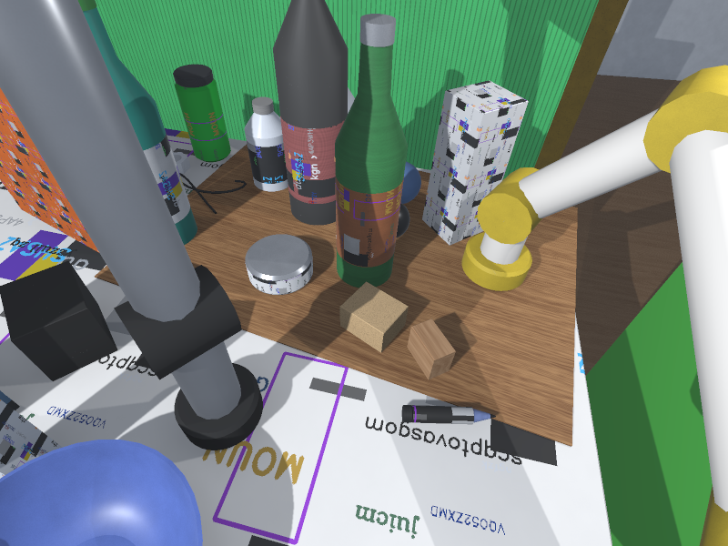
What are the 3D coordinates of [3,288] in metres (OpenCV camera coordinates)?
(-0.369, 0.016, 0.421)

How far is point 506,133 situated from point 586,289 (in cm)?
130.6

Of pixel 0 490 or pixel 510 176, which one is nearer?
pixel 0 490

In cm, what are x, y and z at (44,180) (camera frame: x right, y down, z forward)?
(-39.0, -11.3, 50.3)

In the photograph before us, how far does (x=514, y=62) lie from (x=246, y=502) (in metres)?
0.863

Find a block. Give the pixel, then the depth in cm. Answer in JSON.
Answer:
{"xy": [430, 348], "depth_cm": 43.0}

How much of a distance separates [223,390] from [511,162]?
84.3cm

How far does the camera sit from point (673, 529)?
665mm

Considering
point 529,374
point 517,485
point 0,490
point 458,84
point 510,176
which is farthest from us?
point 458,84

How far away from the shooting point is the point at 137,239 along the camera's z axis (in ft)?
0.780

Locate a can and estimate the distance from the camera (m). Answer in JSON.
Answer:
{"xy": [279, 264], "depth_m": 0.515}

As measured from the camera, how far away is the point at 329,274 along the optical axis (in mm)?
555

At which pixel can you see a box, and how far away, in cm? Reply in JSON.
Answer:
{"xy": [373, 316], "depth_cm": 46.0}

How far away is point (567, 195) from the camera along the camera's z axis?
16.59 inches

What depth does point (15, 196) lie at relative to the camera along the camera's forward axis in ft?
1.964

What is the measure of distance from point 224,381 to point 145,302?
0.382 ft

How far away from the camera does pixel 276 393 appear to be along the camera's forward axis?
43.6 cm

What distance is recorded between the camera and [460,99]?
48.1 centimetres

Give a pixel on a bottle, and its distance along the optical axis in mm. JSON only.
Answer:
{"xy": [266, 146], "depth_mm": 619}

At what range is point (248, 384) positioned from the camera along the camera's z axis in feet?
1.326

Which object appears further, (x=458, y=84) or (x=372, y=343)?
(x=458, y=84)
